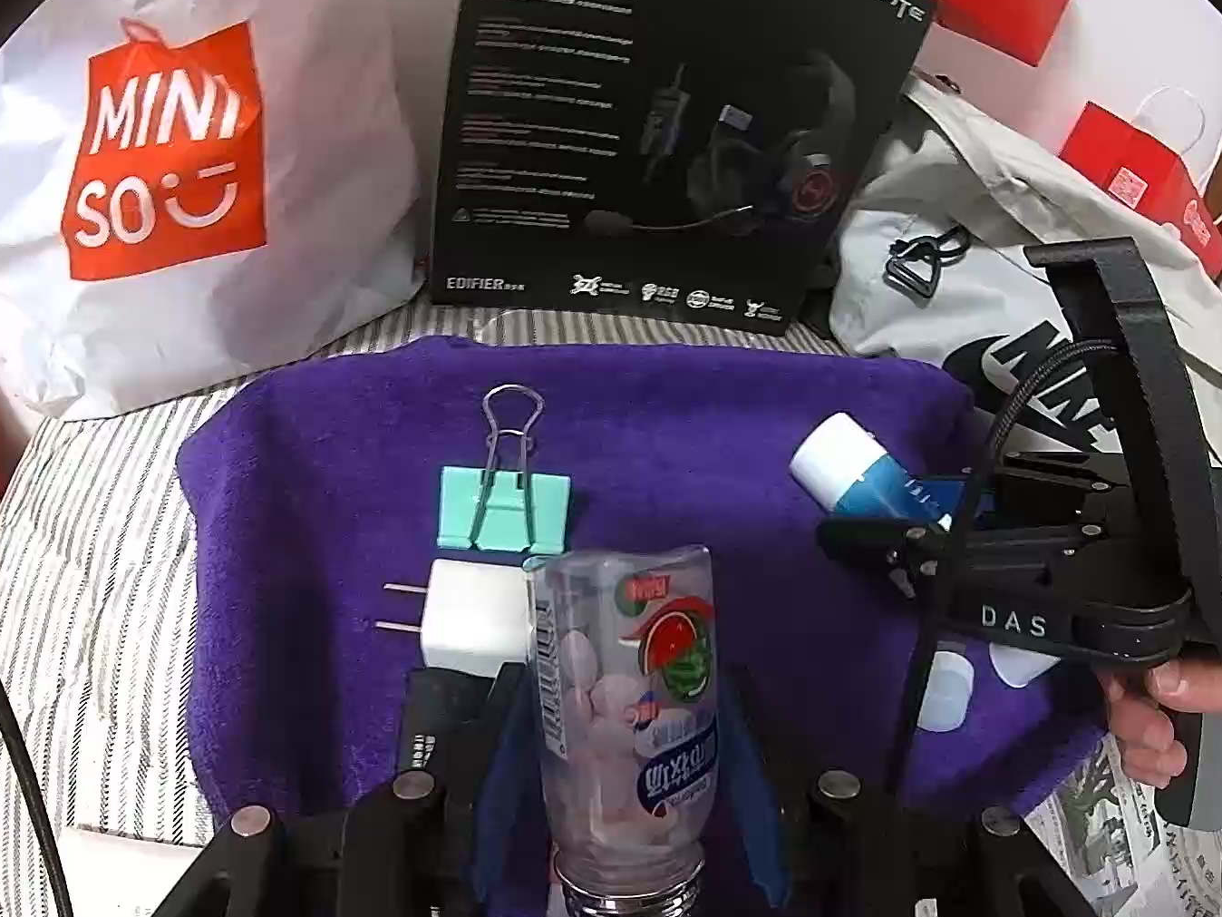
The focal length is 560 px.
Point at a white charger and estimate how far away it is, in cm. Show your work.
Position in the image: (475, 620)
Endpoints: (448, 669), (460, 561)
Size in pixels = √((460 - 448)² + (669 - 561)²) = 109 px
Real size ≈ 3.0 cm
Distance from the camera = focal length · real size / size in pixels = 560 · 3.0 / 109 = 15.4 cm
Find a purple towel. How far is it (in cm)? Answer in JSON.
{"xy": [679, 425], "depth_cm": 23.3}
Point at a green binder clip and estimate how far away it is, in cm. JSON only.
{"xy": [504, 507], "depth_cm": 17.6}
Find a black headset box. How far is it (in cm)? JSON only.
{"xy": [679, 117], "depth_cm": 19.8}
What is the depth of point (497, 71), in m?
0.166
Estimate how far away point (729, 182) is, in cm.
23.0
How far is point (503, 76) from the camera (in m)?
0.169
